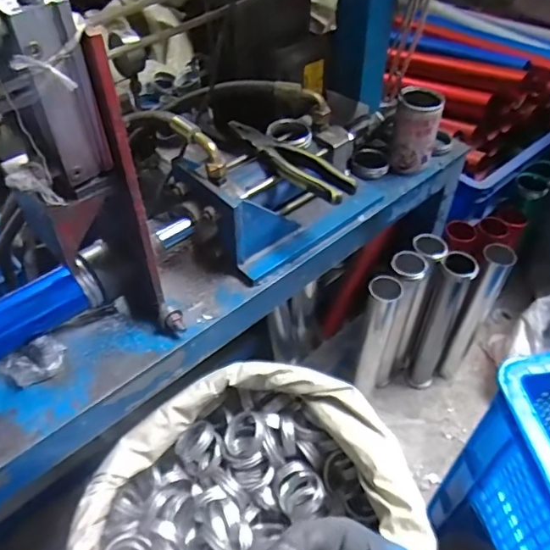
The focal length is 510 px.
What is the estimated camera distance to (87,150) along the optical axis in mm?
414

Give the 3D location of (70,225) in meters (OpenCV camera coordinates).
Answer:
(-0.175, -0.043, 0.439)

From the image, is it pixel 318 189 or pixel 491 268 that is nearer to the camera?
pixel 318 189

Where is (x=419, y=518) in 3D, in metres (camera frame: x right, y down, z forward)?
(0.153, 0.257, 0.541)

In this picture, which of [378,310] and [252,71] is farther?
[378,310]

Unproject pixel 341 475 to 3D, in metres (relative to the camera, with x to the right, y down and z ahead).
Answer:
(0.086, 0.258, 0.658)

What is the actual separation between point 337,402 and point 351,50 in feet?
1.643

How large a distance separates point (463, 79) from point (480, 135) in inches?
4.55

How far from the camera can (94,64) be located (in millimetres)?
368

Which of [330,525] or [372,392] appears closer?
[330,525]

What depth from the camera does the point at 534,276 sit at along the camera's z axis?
4.056 feet

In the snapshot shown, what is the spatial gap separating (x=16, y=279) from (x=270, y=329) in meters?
0.458

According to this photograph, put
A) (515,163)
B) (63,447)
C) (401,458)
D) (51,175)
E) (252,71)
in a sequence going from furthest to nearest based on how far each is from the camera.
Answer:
(515,163)
(252,71)
(401,458)
(63,447)
(51,175)

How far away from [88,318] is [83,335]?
0.069 feet

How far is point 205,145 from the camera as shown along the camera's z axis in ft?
1.923

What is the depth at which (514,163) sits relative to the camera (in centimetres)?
100.1

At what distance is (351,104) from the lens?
2.633 ft

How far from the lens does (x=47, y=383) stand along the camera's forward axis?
0.532 metres

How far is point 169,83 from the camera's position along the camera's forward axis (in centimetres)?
102.7

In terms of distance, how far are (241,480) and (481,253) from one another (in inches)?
21.58

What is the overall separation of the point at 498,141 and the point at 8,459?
1.027 meters

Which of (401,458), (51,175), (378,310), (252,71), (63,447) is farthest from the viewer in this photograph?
(378,310)

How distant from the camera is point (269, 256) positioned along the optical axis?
66.0 cm
